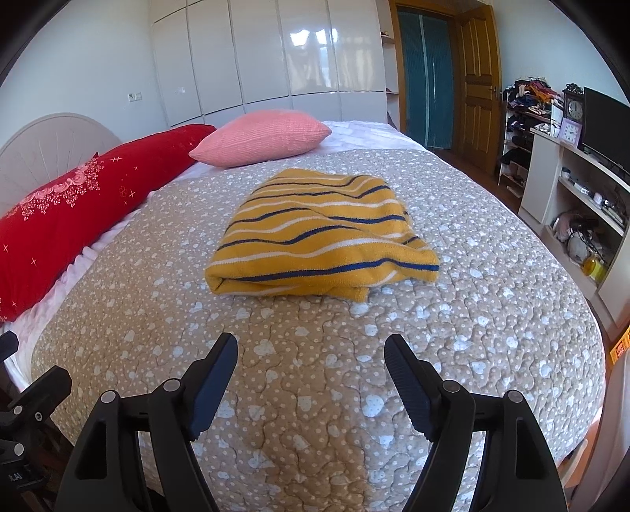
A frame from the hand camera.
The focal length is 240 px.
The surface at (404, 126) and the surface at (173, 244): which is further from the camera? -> surface at (404, 126)
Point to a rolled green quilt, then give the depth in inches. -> No rolled green quilt visible.
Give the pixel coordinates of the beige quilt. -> (354, 374)
